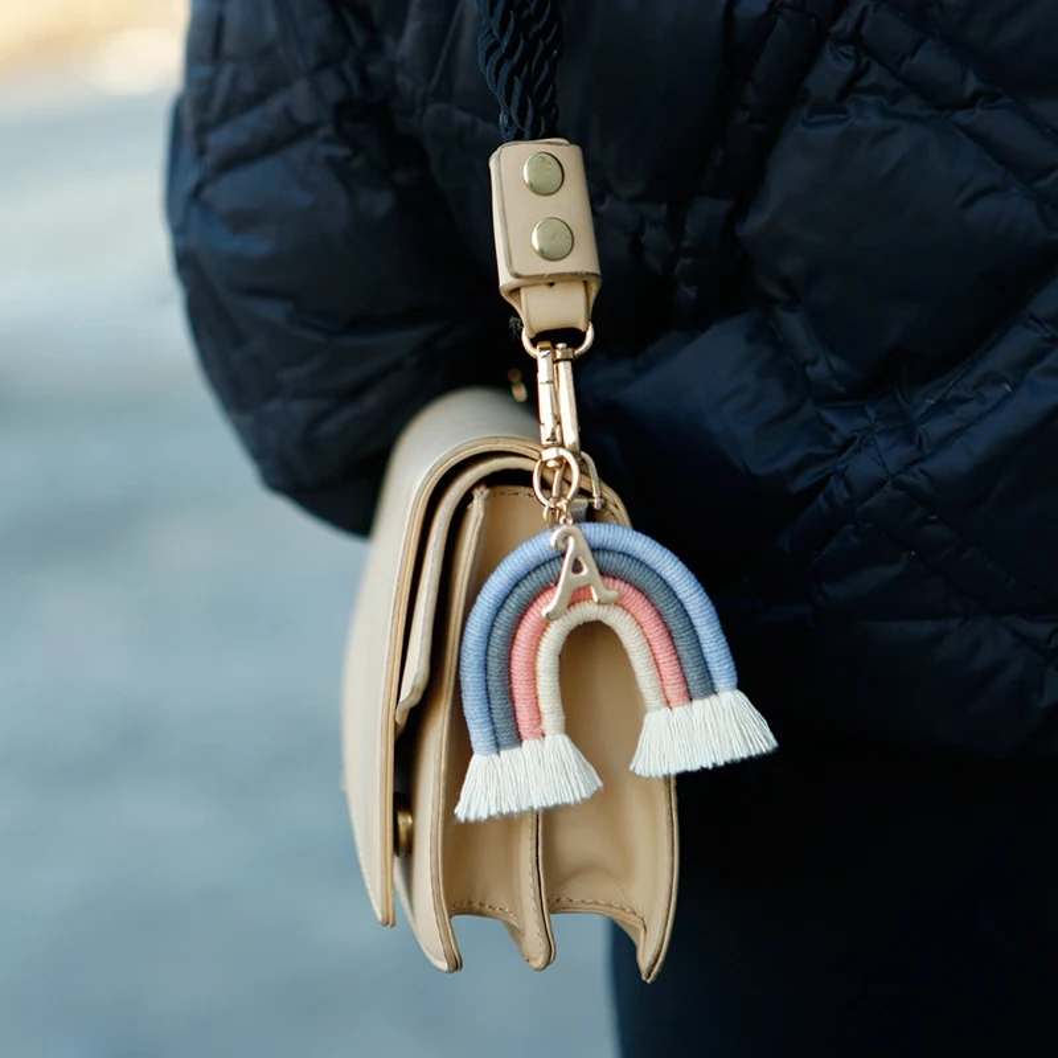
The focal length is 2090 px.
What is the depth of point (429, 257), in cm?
72.5
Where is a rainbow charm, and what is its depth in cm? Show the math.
Position in the image: (650, 642)
Edge pixels: (464, 713), (718, 626)
Apparent size = √((718 - 464)² + (713 - 626)²) = 268 px
Physical size ≈ 7.9 cm
Depth = focal length × physical size / apparent size = 2090 × 7.9 / 268 = 61.6 cm
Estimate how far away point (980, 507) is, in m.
0.620
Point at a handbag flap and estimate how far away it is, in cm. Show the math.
Position in the image: (390, 595)
Edge pixels: (378, 917), (462, 393)
Apparent size = √((462 - 378)² + (917 - 393)²) = 531 px
Physical size ≈ 17.2 cm
Depth = focal length × physical size / apparent size = 2090 × 17.2 / 531 = 67.7 cm
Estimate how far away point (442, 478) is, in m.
0.634
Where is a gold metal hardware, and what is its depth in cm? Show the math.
Position in the image: (575, 573)
Edge pixels: (568, 609), (571, 525)
Apparent size = √((571 - 568)² + (609 - 525)²) = 84 px
Physical size ≈ 2.4 cm
Depth = focal length × physical size / apparent size = 2090 × 2.4 / 84 = 59.7 cm
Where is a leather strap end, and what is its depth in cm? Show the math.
Position in the image: (545, 233)
Edge pixels: (532, 143), (558, 328)
Apparent size = √((558 - 532)² + (328 - 143)²) = 187 px
Physical size ≈ 5.5 cm
Depth = focal length × physical size / apparent size = 2090 × 5.5 / 187 = 61.5 cm
